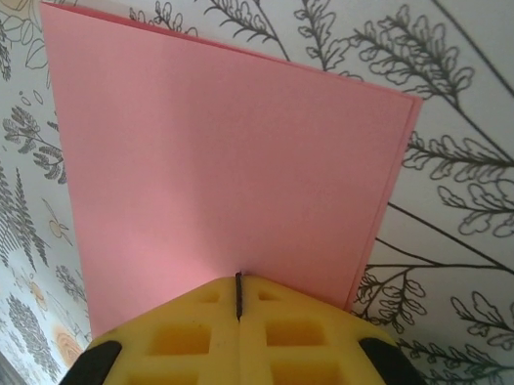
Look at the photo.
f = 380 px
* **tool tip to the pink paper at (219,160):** 35 mm.
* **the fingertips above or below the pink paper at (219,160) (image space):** Below.
